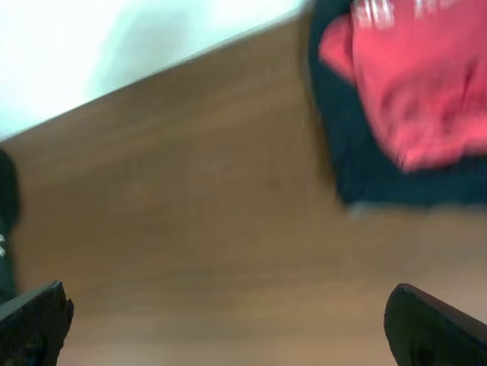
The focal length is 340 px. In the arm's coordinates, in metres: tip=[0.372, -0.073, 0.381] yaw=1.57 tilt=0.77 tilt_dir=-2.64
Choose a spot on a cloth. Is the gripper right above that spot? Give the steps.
Cloth: pixel (449, 52)
Spot straight below the gripper: (357, 265)
Error right in the image ≈ 0.119 m
Error up in the image ≈ 0.223 m
Image right, in the arm's axes = (cos(yaw), sin(yaw)) = (cos(1.57), sin(1.57)) = (0.001, 1.000)
Image up, in the arm's axes = (-sin(yaw), cos(yaw)) = (-1.000, 0.001)
Move = error right * image right + error up * image up = 0.119 * (0.001, 1.000) + 0.223 * (-1.000, 0.001) = (-0.223, 0.119) m
New position = tip + move = (0.372, -0.073) + (-0.223, 0.119) = (0.149, 0.046) m
Length of the move = sqrt((-0.223)^2 + 0.119^2) = 0.253 m
Lined up (within 0.02 m)? 0.253 >= 0.02, so no
